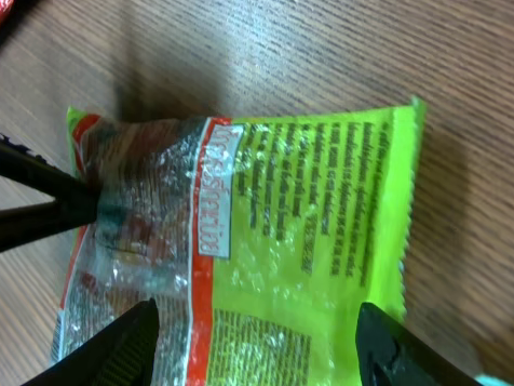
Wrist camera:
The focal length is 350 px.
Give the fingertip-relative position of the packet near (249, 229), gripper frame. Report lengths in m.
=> 0.002 metres to the left, 0.009 metres up and 0.032 metres forward.
